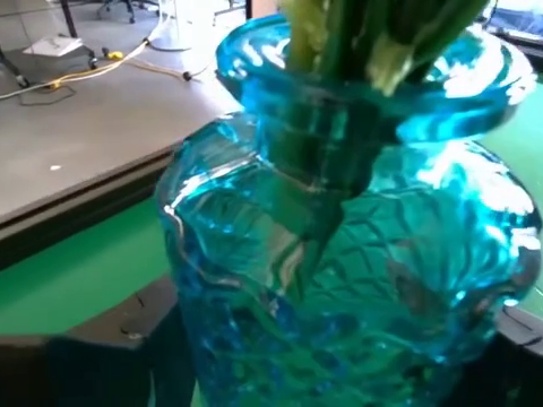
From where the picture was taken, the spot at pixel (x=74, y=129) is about 200.1 centimetres away.
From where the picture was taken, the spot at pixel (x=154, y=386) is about 6.4 centimetres away.
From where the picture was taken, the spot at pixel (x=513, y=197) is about 6.6 centimetres away.
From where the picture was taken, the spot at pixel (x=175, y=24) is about 335.7 centimetres away.
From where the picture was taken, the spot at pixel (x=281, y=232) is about 6.2 centimetres away.
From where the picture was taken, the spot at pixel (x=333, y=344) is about 6.1 centimetres away.
